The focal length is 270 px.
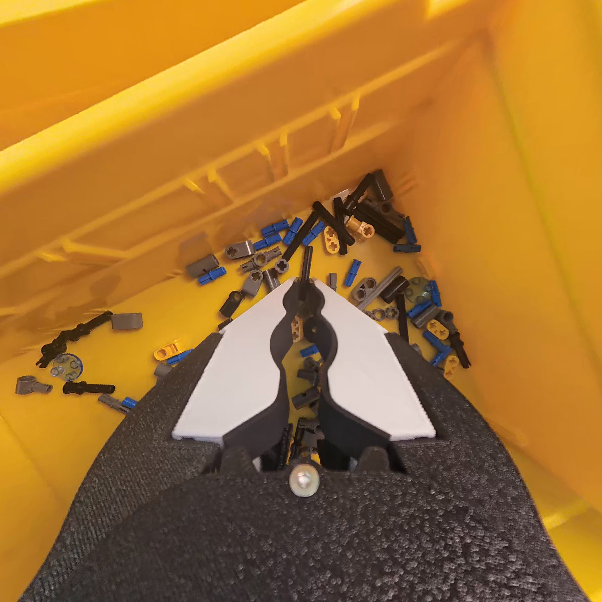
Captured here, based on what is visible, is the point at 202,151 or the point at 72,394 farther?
the point at 72,394

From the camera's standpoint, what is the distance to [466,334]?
15.0cm

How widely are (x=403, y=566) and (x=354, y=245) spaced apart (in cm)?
13.5

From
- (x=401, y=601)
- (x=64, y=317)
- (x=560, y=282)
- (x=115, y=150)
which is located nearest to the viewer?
(x=401, y=601)

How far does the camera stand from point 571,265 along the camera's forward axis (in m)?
0.082

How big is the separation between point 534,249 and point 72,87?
5.58 inches

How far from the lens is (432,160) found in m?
0.115

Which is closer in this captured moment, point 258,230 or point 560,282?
point 560,282

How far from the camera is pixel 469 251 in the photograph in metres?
0.119

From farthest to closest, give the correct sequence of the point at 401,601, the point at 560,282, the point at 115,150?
1. the point at 560,282
2. the point at 115,150
3. the point at 401,601

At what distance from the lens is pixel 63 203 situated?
6.5 centimetres

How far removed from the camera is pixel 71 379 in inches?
6.01

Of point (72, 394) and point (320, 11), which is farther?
point (72, 394)

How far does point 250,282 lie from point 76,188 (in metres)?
0.089

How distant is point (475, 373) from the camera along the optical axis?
0.162m

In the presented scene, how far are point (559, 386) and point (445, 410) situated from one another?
0.080 m

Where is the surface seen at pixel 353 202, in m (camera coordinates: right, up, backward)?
(0.028, 0.051, -0.142)

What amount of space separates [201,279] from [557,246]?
0.149 metres

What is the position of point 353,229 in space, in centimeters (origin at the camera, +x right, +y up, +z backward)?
(2.9, 3.9, -14.6)

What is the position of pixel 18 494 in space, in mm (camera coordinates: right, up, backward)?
(-153, -106, -149)

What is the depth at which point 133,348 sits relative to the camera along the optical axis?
0.155 meters

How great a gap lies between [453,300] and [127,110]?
155mm

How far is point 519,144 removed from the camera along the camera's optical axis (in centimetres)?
8.0
